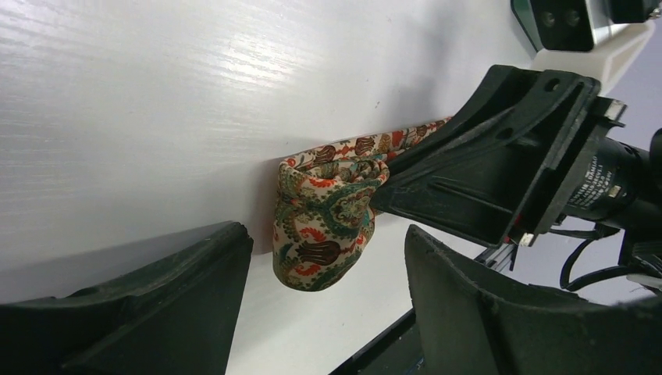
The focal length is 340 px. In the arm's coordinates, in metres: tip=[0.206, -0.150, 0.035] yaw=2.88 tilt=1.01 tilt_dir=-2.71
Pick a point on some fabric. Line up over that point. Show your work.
Fabric: at (329, 220)
Where the gripper would land: (324, 229)
Error right in the picture ≈ -0.002 m
Error up in the picture ≈ 0.006 m
Picture right, in the arm's axes = (cos(yaw), sin(yaw)) = (cos(2.88), sin(2.88)) = (-0.966, 0.259)
Picture up, in the arm's axes = (-sin(yaw), cos(yaw)) = (-0.259, -0.966)
Move = error right · picture right + error up · picture up = -0.002 · (-0.966, 0.259) + 0.006 · (-0.259, -0.966) = (0.000, -0.006) m
New position = tip + move = (0.206, -0.150) + (0.000, -0.006) = (0.206, -0.156) m
Length of the move = √(0.000² + (-0.006)²) = 0.006 m
Lined up before moving (within 0.02 m)? 0.006 < 0.02, so yes
